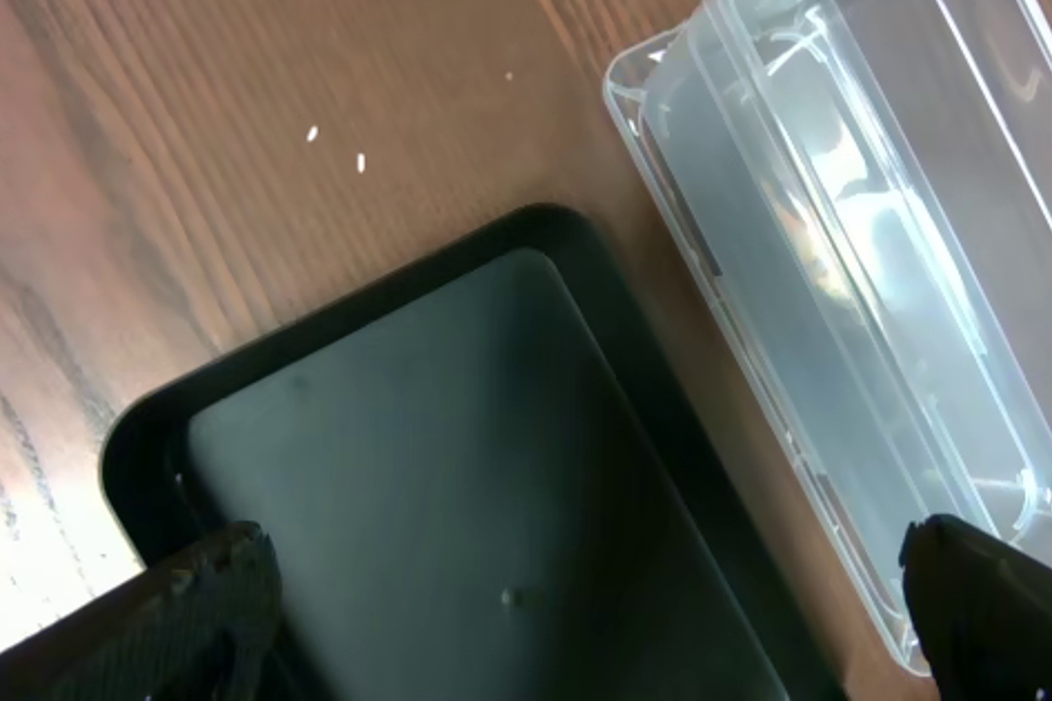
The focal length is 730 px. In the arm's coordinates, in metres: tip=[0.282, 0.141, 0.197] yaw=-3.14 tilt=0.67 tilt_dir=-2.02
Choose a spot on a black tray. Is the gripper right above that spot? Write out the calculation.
Black tray: pixel (472, 459)
Spot straight below the gripper: (412, 451)
Gap right in the image: about 0.024 m
Gap up in the image: about -0.003 m
Image right, in the arm's axes = (cos(yaw), sin(yaw)) = (cos(-3.14), sin(-3.14)) = (-1.000, -0.002)
Image up, in the arm's axes = (-sin(yaw), cos(yaw)) = (0.002, -1.000)
Move = gap right * image right + gap up * image up = 0.024 * (-1.000, -0.002) + (-0.003) * (0.002, -1.000) = (-0.024, 0.003) m
Target = tip + move = (0.282, 0.141) + (-0.024, 0.003) = (0.258, 0.144) m
Length of the move = sqrt((-0.024)^2 + 0.003^2) = 0.024 m
Lined up (within 0.02 m)? 0.024 >= 0.02, so no
